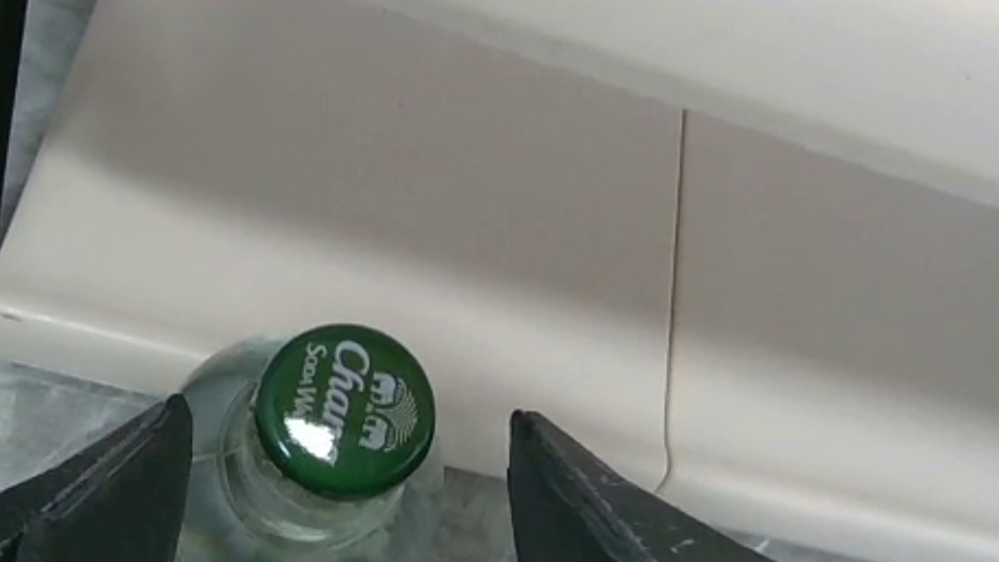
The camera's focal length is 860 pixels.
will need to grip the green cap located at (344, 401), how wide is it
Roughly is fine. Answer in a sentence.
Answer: The true width of the green cap located at (344, 401) is 26 millimeters.
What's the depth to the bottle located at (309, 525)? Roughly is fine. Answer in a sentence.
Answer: The bottle located at (309, 525) has a depth from the camera of 141 millimeters.
